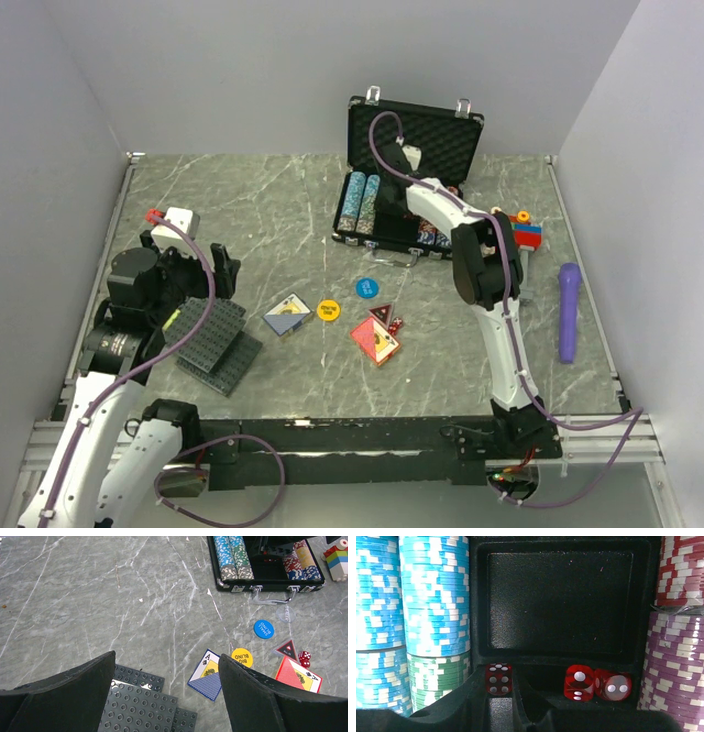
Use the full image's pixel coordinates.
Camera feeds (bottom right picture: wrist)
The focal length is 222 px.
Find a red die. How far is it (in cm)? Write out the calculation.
Pixel: (498, 677)
Opposite edges: (498, 663), (498, 695)
Size in the image = 695 − 663 = 32 px
True size ≈ 2.0 cm
Depth = focal length × true size / size in the image = 222 × 2.0 / 32 = 13.9 cm
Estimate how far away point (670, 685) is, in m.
0.113
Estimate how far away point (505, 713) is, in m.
0.170
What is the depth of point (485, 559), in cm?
14.5
